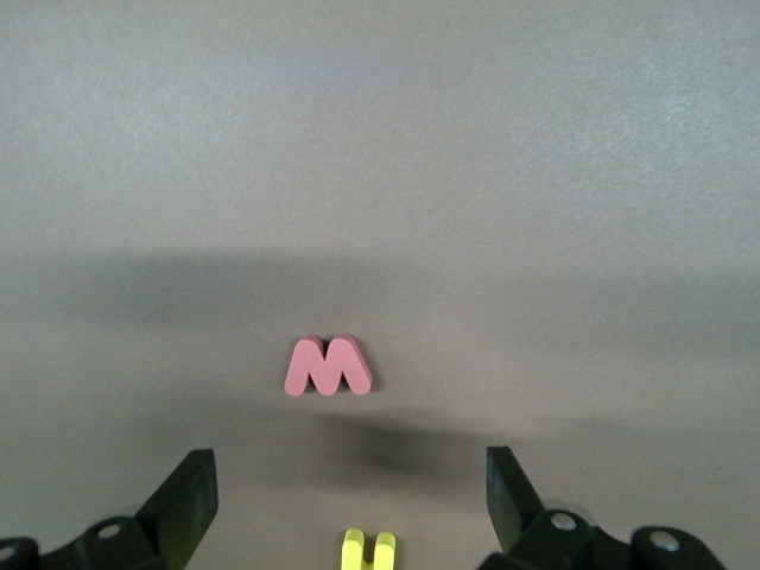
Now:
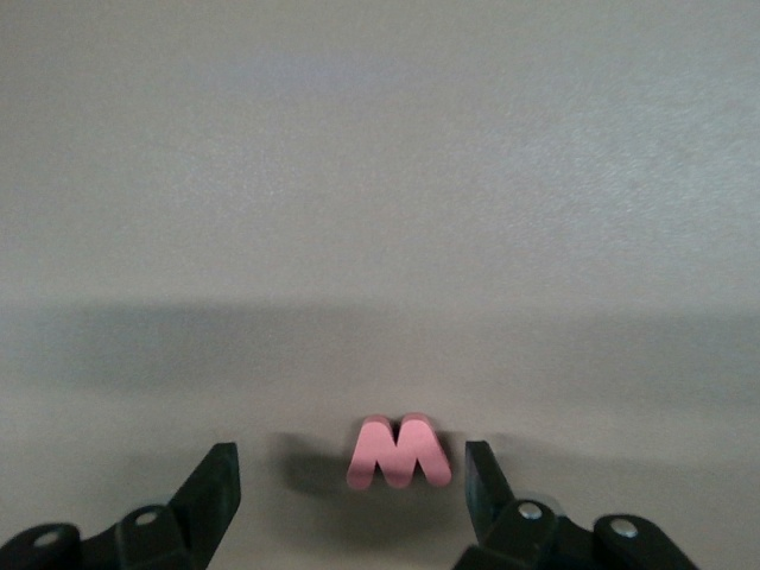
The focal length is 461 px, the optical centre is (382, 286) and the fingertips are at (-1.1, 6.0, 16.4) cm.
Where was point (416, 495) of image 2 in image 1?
[344, 403]
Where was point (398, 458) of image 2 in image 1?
[326, 371]
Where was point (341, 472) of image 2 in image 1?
[281, 382]
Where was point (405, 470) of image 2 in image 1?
[332, 380]
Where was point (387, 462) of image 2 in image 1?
[318, 373]
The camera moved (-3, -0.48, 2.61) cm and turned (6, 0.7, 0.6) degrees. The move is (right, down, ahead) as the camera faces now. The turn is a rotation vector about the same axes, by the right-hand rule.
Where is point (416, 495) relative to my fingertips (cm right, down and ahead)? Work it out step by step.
Same point in image 1: (344, 403)
Lens distortion: small
Without the rotation = (344, 403) rotated by (-6, -0.7, -0.6) degrees = (338, 457)
Disparity in x = 338 - 416 = -78 px
Pixels from centre = 338 - 382 = -44 px
Depth = (focal length * move right - pixels from centre * move ahead) / disparity = (461 * (-3) - (-44) * 2.61) / (-78) = (-1383 - (-114.84)) / (-78) = -1268.16 / (-78) = 16.3 cm
Right of the camera = (x - centre x) * depth / focal length = (416 - 382) * 16.3 / 461 = 1.2 cm
Down from the camera = (y - centre y) * depth / focal length = (495 - 286) * 16.3 / 461 = 7.4 cm
Offset = (right, down, depth) - fingertips = (1.2, 7.4, 16.3) - (-1.1, 6.0, 16.4) = (2.3, 1.4, -0.1) cm
Would closing now pinch that exact spot? maybe
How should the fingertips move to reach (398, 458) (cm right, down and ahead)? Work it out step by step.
Same point in image 1: (326, 371)
Lens distortion: small
Without the rotation = (326, 371) rotated by (-6, -0.7, -0.6) degrees = (320, 423)
Disparity in x = 320 - 398 = -78 px
Pixels from centre = 320 - 382 = -62 px
Depth = (focal length * move right - pixels from centre * move ahead) / disparity = (461 * (-3) - (-62) * 2.61) / (-78) = (-1383 - (-161.82)) / (-78) = -1221.18 / (-78) = 15.7 cm
Right of the camera = (x - centre x) * depth / focal length = (398 - 382) * 15.7 / 461 = 0.5 cm
Down from the camera = (y - centre y) * depth / focal length = (458 - 286) * 15.7 / 461 = 5.9 cm
Offset = (right, down, depth) - fingertips = (0.5, 5.9, 15.7) - (-1.1, 6.0, 16.4) = (1.6, -0.1, -0.7) cm
Would closing now pinch that exact spot? yes
